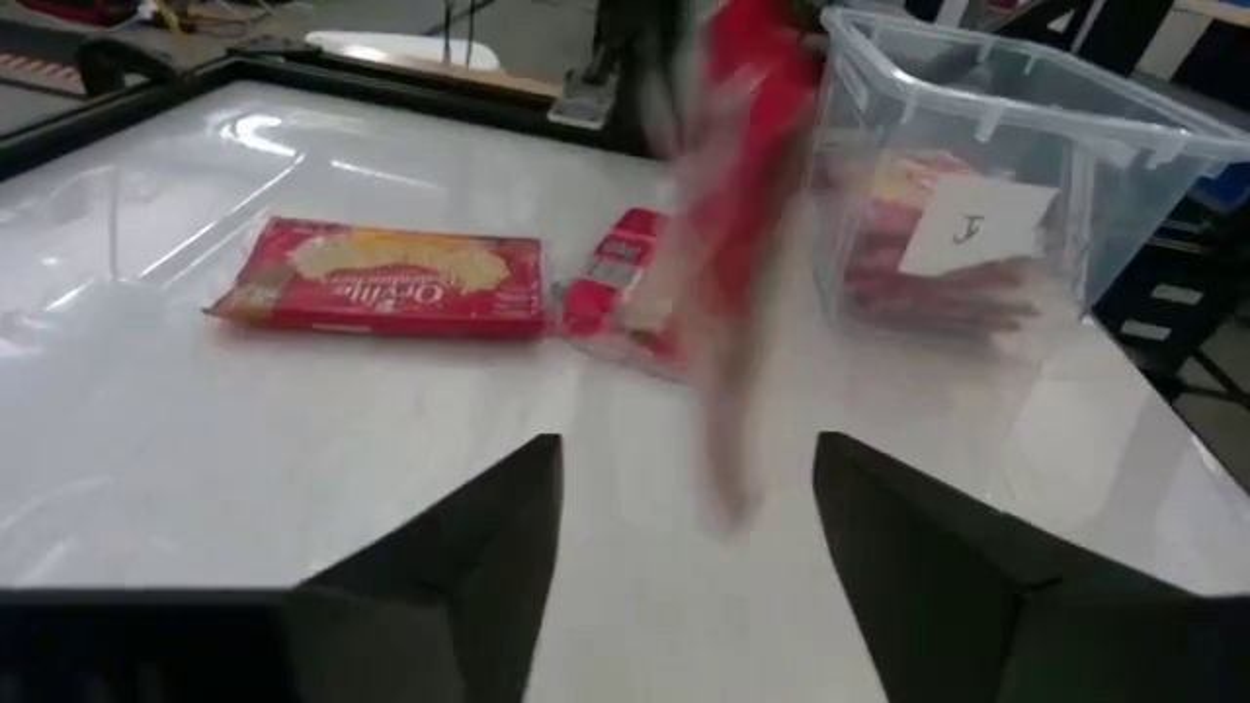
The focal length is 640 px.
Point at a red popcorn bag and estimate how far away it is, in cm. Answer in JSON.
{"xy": [336, 276], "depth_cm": 33.2}
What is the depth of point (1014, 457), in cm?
32.4
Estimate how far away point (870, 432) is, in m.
0.323
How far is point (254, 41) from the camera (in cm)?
60.1
